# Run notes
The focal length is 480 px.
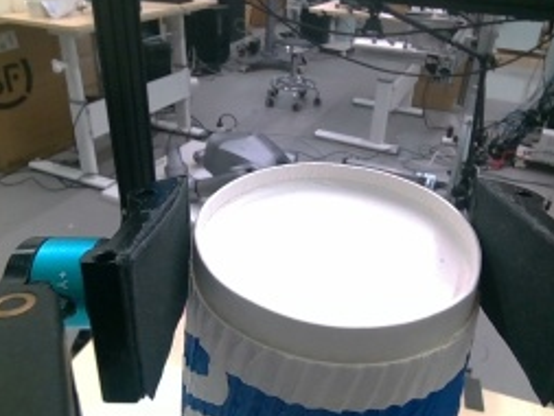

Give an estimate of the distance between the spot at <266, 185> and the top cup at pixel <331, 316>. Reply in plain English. Just about 0.05 m.
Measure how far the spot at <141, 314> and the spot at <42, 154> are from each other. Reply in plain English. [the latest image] Looks like 2.61 m.
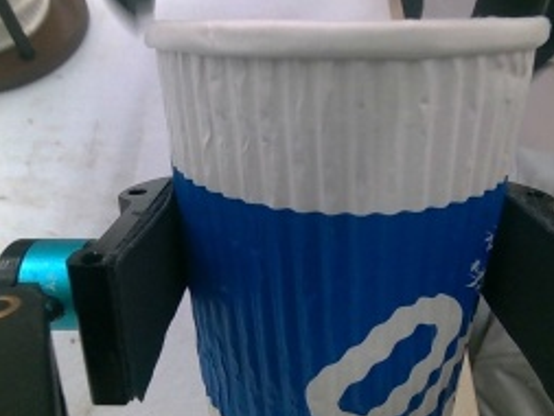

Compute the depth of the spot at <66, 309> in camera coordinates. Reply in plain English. That's 0.08 m.
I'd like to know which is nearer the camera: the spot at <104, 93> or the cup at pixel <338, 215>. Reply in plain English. The cup at pixel <338, 215> is nearer.
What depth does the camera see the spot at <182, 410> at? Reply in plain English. That's 0.18 m.
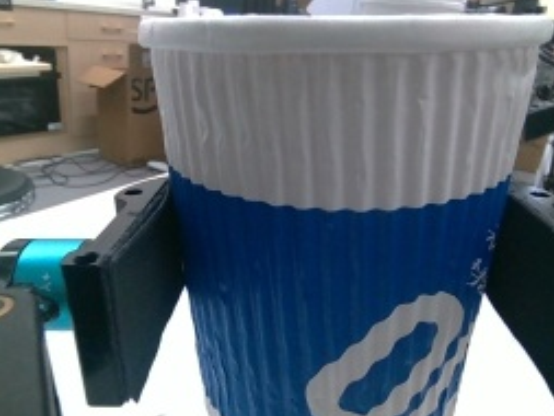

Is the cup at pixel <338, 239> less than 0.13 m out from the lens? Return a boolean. True
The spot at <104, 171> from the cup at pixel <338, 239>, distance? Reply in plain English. Around 2.66 m, point to point.
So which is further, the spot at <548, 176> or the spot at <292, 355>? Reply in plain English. The spot at <548, 176> is more distant.
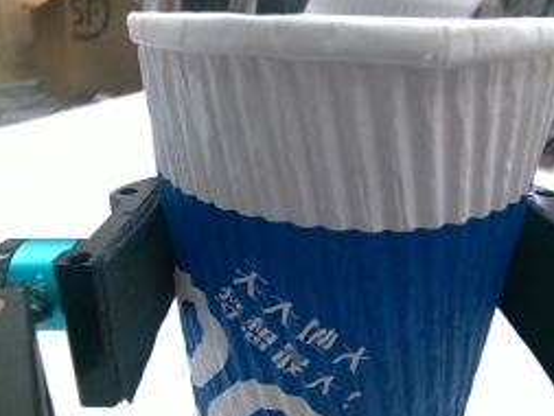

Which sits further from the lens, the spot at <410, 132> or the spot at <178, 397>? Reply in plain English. Looks like the spot at <178, 397>.
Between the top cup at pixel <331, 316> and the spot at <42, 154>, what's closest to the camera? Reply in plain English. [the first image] The top cup at pixel <331, 316> is in front.
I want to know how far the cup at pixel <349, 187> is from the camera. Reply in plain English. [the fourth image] 0.06 m, roughly.
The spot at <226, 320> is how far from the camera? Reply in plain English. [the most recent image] 0.08 m, roughly.
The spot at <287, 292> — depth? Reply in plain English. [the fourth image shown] 0.07 m, roughly.
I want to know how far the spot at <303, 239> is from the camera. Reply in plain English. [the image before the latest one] The spot at <303, 239> sits about 0.07 m away.
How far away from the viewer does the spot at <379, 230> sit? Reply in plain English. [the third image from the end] It's roughly 0.07 m from the lens.
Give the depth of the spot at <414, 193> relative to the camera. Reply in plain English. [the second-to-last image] That's 0.07 m.
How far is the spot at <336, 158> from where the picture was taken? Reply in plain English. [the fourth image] About 0.06 m from the camera.
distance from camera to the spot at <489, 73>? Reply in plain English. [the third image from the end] The camera is 0.06 m from the spot at <489, 73>.
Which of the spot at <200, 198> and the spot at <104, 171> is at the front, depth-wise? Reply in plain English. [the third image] The spot at <200, 198> is closest.
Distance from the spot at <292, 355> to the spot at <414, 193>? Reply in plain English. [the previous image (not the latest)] Somewhere around 0.03 m.
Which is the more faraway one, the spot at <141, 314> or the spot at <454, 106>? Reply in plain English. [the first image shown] Looks like the spot at <454, 106>.
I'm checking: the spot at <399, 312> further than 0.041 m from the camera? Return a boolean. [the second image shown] True
